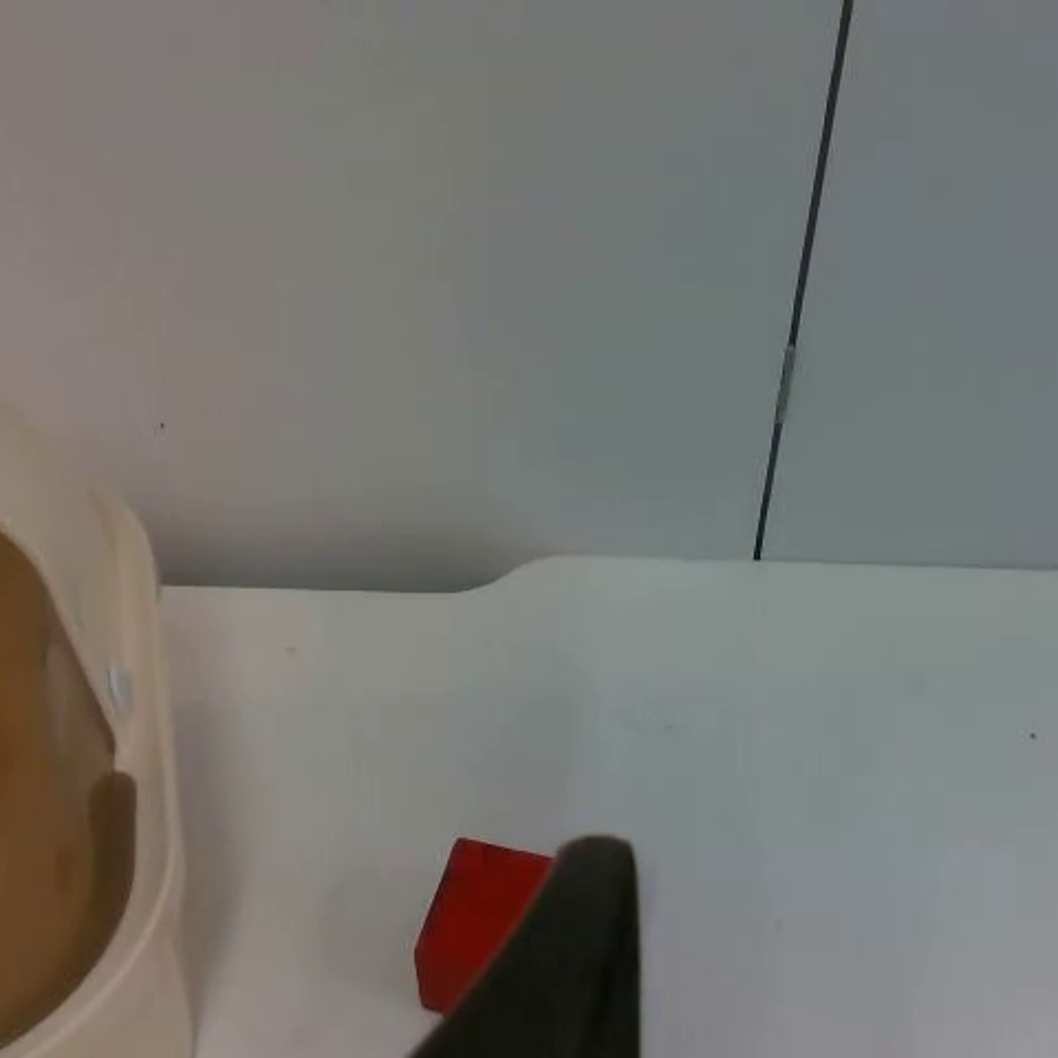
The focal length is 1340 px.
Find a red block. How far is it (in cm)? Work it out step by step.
Position in the image: (490, 882)
Opposite edges: (426, 1007), (504, 849)
Size in pixels = √((504 - 426)² + (1007 - 849)²) = 176 px
True size ≈ 6.9 cm
Distance from the camera = focal length · true size / size in pixels = 1340 · 6.9 / 176 = 52.5 cm
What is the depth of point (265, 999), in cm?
53.3
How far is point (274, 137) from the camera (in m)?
0.535
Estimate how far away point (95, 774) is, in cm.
43.3
